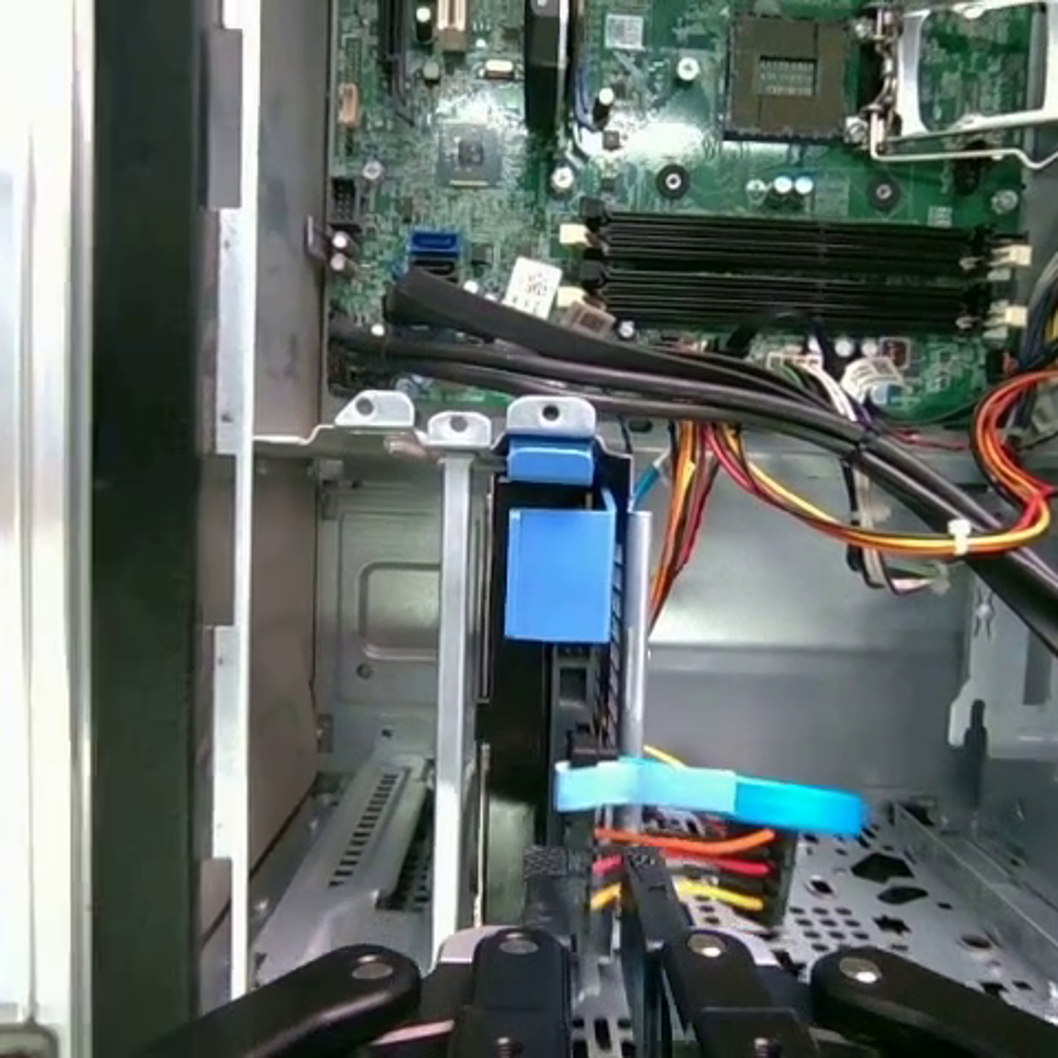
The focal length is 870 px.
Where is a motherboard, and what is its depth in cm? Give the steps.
Position in the image: (653, 170)
Edges: (336, 113), (1015, 233)
Size in pixels = √((1015 - 336)² + (233 - 113)²) = 690 px
Actual size ≈ 24.2 cm
Depth = focal length × actual size / size in pixels = 870 × 24.2 / 690 = 30.5 cm
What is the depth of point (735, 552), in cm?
33.2
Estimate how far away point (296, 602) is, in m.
0.294
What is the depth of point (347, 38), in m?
0.300
